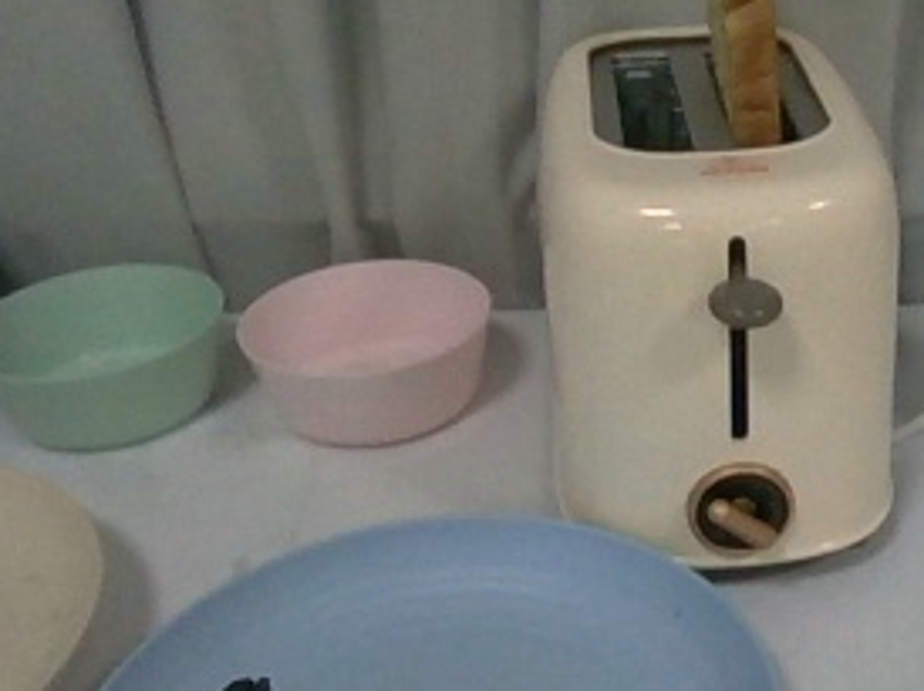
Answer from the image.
The width across the toaster works out to 125 mm.
Measured from the camera, the toaster is 452 mm away.
